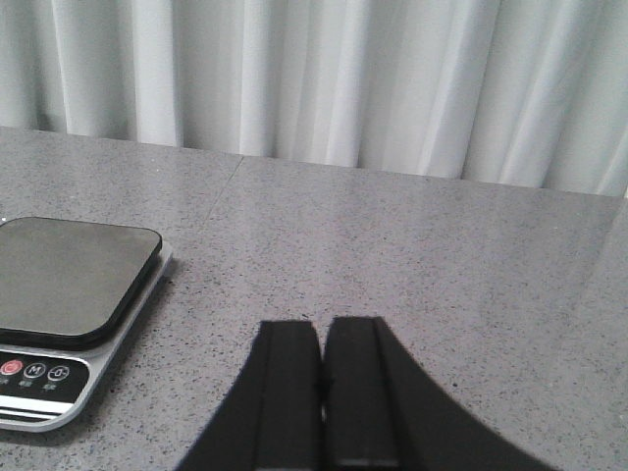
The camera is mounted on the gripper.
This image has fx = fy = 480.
**State how much farther from the camera the surface at 105,60 is than the surface at 403,341.
(A) 28.4 in (B) 43.0 in (C) 12.4 in (D) 18.7 in**
C

**How far do you reckon the surface at 307,271 is from the surface at 524,305?
(A) 7.9 in (B) 4.6 in**
A

**Compute the depth of the surface at 524,305 in camera coordinates.
(A) 17.6 in (B) 29.4 in (C) 49.1 in**
A

**The surface at 569,38 and the surface at 403,341: distance?
(A) 19.0 in (B) 79.8 in (C) 38.9 in (D) 9.3 in**
A

**Guess how far the surface at 520,436 is from the lens.
(A) 19.0 in (B) 12.5 in (C) 8.3 in**
B

**What is the depth value of the surface at 307,271?
(A) 38.3 in (B) 4.1 in (C) 18.2 in (D) 8.6 in**
C

**Report the depth value at the surface at 409,47.
(A) 36.6 in (B) 26.1 in**
B

